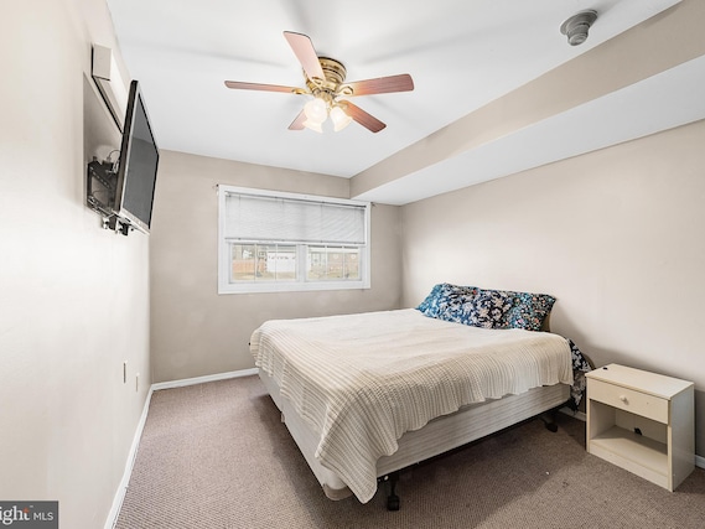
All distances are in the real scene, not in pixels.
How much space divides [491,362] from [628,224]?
4.87 ft

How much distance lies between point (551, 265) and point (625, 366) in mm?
917

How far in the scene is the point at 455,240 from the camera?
12.2 feet

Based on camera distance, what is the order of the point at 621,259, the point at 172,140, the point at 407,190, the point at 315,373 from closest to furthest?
1. the point at 315,373
2. the point at 621,259
3. the point at 172,140
4. the point at 407,190

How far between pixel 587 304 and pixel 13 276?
125 inches

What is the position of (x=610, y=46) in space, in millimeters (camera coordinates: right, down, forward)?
(1376, -1160, 1588)

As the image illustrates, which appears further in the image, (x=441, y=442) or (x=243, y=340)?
(x=243, y=340)

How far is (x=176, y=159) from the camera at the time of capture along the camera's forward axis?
3.39 meters

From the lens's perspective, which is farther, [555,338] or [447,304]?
[447,304]

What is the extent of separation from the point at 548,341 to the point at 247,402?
2615 mm

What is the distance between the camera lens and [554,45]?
166 cm

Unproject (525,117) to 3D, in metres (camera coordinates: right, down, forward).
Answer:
(1.16, -0.98, 2.01)

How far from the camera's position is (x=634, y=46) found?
149 centimetres

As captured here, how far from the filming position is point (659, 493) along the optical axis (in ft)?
5.31

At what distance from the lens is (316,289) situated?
4.09 metres

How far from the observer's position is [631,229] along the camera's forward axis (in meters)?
2.16

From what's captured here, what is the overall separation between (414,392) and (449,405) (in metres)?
0.26

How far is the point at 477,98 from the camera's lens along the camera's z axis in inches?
87.0

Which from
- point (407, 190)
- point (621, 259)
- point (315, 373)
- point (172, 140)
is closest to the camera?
point (315, 373)

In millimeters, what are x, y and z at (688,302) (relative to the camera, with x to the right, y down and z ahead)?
(2162, 248, 1888)

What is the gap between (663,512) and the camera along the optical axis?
1.50 m

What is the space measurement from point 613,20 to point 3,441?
8.83 ft

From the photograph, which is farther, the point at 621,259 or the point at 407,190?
the point at 407,190
